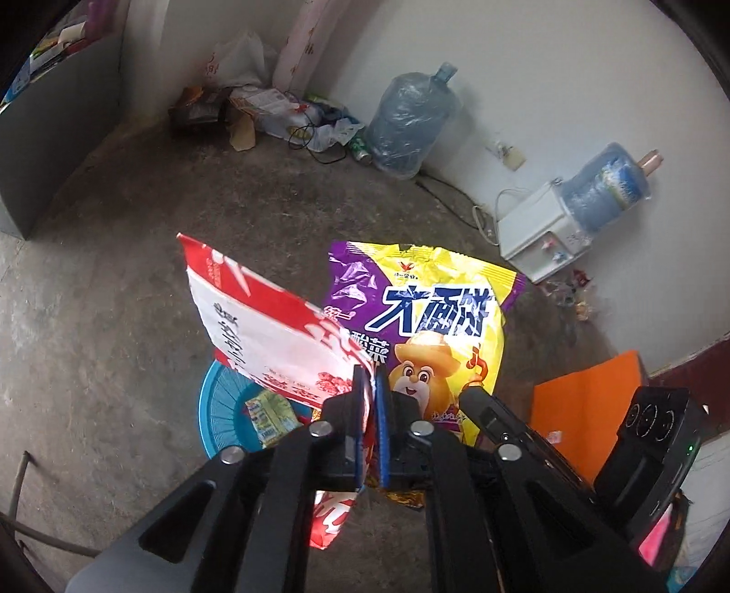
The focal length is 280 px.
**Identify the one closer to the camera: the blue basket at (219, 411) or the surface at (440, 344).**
the surface at (440, 344)

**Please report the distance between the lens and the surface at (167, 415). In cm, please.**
40.6 cm

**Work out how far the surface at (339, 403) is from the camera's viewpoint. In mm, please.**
96 mm

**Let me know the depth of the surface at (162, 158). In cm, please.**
58.8 cm

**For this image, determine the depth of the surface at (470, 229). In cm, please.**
107.8 cm

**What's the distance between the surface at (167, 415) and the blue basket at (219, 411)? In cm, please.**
23.8 cm

